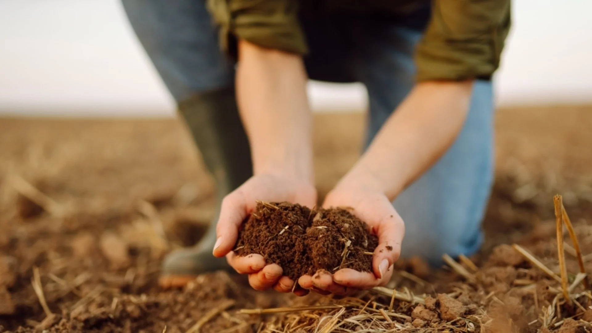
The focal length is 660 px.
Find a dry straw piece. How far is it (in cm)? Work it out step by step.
Pixel: (560, 246)
Endpoints: (556, 195), (569, 303)
Apparent size = √((569 − 556)² + (303 − 195)²) = 109 px
True size ≈ 11.7 cm
Depth = focal length × true size / apparent size = 660 × 11.7 / 109 = 70.8 cm
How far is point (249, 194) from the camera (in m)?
0.75
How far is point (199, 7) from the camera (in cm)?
105.9
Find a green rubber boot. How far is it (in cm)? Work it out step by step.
Pixel: (224, 169)
Endpoints: (183, 285), (229, 88)
Apparent size = √((229 − 183)² + (285 − 88)²) = 202 px
True size ≈ 32.0 cm
Depth = focal length × true size / apparent size = 660 × 32.0 / 202 = 104.6 cm
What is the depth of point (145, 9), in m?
1.03
